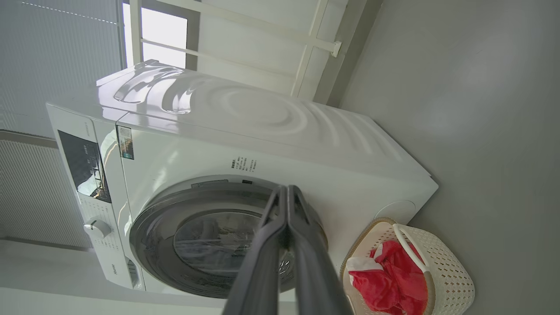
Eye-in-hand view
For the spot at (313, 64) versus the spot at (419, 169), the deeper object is the spot at (313, 64).
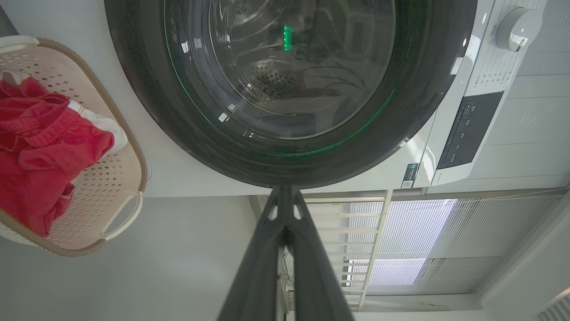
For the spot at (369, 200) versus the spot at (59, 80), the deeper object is the spot at (369, 200).
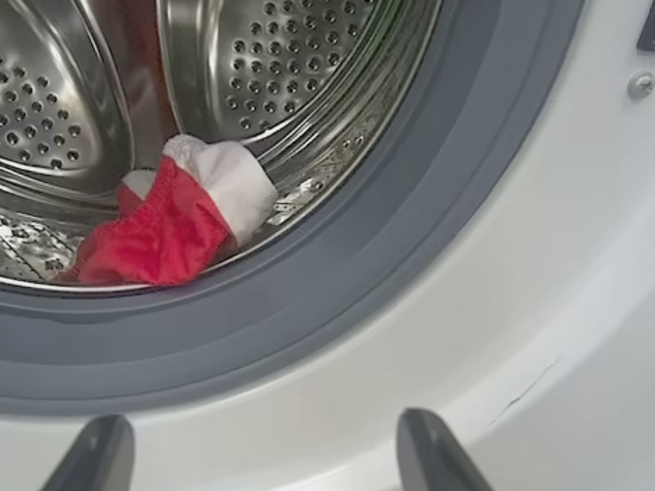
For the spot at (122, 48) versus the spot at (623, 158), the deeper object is the spot at (122, 48).
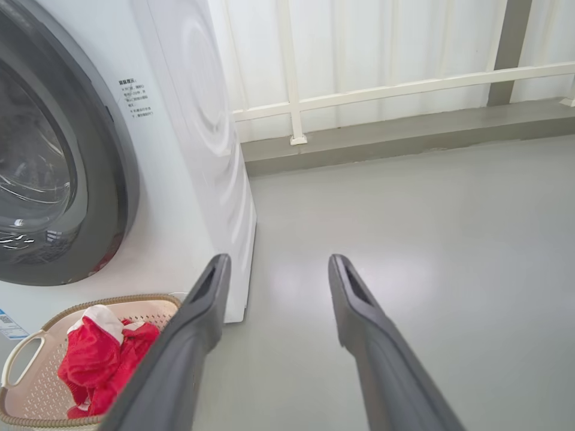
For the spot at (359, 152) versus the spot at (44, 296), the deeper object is the spot at (359, 152).
